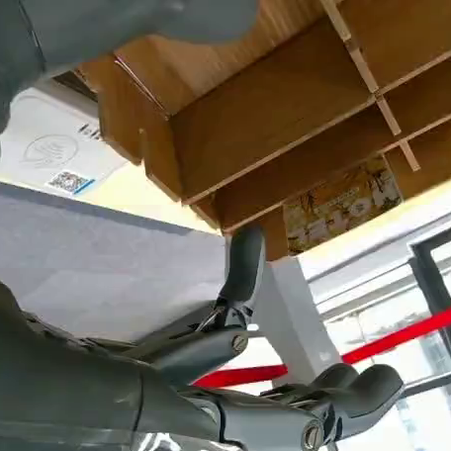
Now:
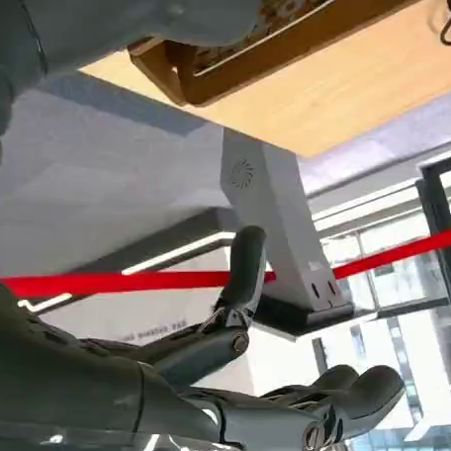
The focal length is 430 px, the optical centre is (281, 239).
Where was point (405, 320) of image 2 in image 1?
[415, 401]
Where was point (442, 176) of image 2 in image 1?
[432, 252]
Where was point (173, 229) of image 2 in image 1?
[173, 326]
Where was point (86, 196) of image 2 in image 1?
[87, 300]
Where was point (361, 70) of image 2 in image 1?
hidden
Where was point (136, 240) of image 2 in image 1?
[136, 340]
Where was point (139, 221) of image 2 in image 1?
[139, 320]
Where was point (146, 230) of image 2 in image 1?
[146, 330]
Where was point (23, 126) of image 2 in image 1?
[30, 239]
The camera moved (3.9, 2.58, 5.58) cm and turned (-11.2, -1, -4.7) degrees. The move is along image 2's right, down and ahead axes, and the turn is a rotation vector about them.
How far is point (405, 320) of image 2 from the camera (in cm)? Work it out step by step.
Match in image 1: (415, 401)
Lens distortion: small
Corrected for the turn = (415, 401) rotated by (11.2, 1, 4.7) degrees = (406, 321)
Shift in x = 406 - 405 = 1 px, too small to triangulate
Depth ≈ 391.3 cm
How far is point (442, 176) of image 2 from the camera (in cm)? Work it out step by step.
Match in image 1: (432, 252)
Lens distortion: small
Corrected for the turn = (432, 252) rotated by (11.2, 1, 4.7) degrees = (444, 180)
Shift in y = 180 - 176 = 4 px, too small to triangulate
Depth ≈ 400.1 cm
